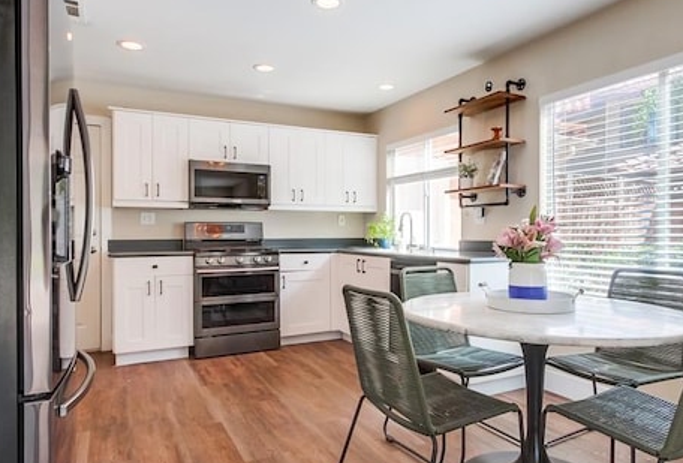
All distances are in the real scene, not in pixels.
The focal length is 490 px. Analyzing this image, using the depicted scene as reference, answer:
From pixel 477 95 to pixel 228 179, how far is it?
239cm

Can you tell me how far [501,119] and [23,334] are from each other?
11.2ft

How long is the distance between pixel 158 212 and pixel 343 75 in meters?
2.16

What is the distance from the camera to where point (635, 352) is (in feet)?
7.45

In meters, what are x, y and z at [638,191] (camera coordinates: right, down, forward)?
(1.74, -0.24, 2.80)

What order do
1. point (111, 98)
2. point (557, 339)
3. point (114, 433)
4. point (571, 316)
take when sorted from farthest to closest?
point (111, 98)
point (114, 433)
point (571, 316)
point (557, 339)

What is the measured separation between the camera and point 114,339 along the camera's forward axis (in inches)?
161

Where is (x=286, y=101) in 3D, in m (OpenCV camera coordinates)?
(-0.56, -1.36, 5.16)

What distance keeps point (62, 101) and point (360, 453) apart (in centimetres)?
198

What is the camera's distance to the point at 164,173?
4.48 m

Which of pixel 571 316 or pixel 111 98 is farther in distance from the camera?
pixel 111 98

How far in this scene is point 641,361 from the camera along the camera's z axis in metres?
2.22

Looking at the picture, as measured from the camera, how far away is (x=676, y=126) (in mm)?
2607

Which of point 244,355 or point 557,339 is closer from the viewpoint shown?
point 557,339

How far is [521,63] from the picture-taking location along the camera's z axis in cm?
355

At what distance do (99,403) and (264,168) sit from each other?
2.48 metres

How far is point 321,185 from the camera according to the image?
5191 mm

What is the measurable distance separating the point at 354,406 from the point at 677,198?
2218 millimetres

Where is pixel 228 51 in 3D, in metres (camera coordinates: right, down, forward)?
(-0.85, -1.36, 3.76)

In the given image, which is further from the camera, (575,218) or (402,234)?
(402,234)

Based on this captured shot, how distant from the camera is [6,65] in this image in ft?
4.09

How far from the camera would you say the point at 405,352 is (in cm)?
156

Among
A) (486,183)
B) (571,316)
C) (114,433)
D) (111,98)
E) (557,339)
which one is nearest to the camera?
(557,339)
